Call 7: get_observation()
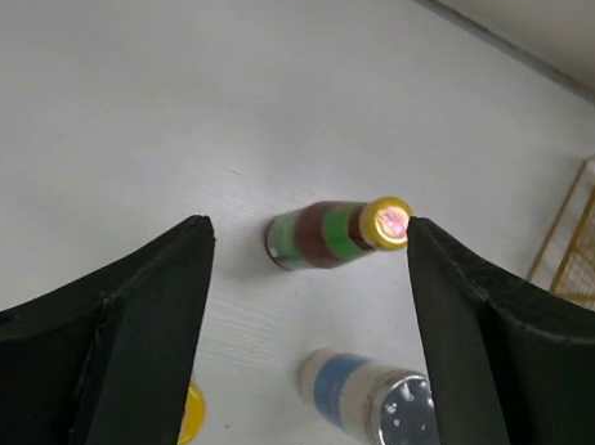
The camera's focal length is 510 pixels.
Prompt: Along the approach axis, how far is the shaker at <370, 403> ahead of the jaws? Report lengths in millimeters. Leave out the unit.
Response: 8

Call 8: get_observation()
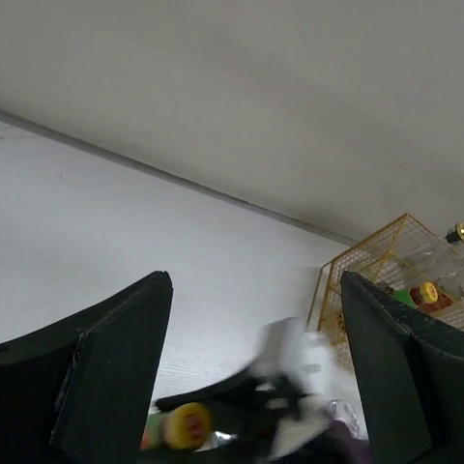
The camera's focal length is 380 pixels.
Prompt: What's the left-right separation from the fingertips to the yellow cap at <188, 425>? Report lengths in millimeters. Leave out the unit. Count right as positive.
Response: -55

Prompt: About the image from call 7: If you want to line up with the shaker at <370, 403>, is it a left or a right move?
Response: right

